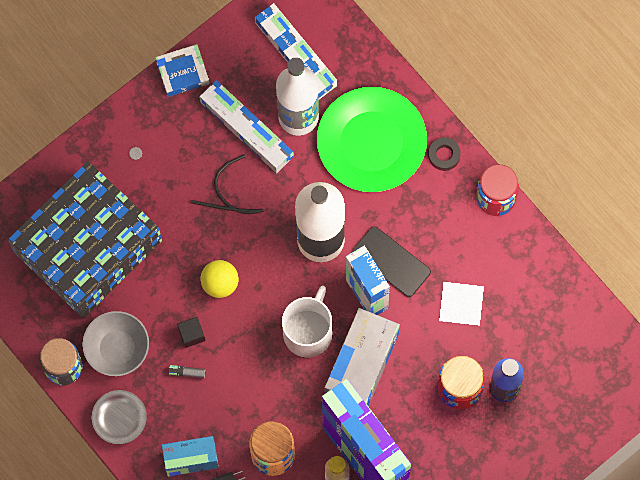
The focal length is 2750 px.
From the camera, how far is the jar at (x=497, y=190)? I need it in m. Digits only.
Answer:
5.03
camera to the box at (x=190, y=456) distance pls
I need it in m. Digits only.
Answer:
4.94
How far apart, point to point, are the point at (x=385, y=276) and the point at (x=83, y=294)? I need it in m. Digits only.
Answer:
0.56
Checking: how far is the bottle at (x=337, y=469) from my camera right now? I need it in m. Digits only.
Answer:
4.87
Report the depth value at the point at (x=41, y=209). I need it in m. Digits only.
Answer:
5.03
